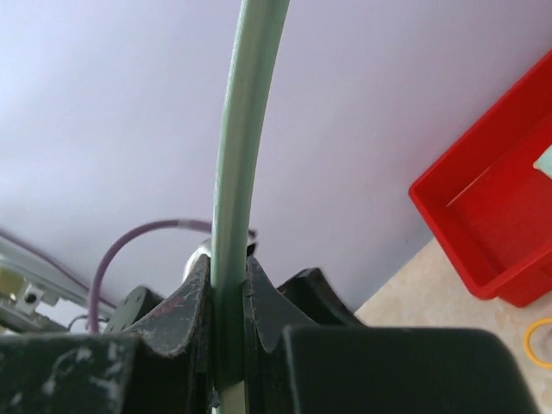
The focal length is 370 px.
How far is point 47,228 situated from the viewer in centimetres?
73.0

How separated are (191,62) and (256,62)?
567mm

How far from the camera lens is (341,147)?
688 mm

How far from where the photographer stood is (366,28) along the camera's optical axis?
59.9 cm

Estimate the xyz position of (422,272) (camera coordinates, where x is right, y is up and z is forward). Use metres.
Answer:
(0.261, -0.119, 0.694)

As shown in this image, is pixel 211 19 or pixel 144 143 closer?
pixel 211 19

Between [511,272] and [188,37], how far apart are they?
1.827 ft

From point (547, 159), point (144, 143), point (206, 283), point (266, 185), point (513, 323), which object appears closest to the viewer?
point (206, 283)

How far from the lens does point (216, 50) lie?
59.7 cm

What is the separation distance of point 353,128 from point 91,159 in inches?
18.89

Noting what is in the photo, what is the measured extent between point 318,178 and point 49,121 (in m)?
0.499

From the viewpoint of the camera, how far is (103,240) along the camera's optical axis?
749mm

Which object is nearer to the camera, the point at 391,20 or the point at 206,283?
the point at 206,283

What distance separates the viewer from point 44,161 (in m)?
0.664

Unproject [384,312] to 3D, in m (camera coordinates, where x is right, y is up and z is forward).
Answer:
(0.202, -0.199, 0.720)

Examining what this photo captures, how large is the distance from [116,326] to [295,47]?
19.49 inches

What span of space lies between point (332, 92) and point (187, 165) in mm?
286

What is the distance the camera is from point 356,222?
2.491 feet

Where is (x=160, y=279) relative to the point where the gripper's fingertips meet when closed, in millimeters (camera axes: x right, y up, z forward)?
(-236, -137, 651)

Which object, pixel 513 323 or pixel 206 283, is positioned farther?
pixel 513 323

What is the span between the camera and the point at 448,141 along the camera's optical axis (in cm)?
69.3

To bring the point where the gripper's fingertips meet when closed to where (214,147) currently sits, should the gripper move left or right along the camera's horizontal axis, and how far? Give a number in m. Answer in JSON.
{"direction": "left", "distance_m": 0.095}

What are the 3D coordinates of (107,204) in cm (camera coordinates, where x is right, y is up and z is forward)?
(-33.4, 0.4, 71.1)

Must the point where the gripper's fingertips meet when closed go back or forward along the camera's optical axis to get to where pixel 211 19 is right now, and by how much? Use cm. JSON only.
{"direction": "forward", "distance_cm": 42.8}

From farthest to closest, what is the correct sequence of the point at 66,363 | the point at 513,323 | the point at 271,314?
the point at 513,323 → the point at 271,314 → the point at 66,363

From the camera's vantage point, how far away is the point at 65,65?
23.24 inches

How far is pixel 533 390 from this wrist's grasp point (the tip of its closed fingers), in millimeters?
472
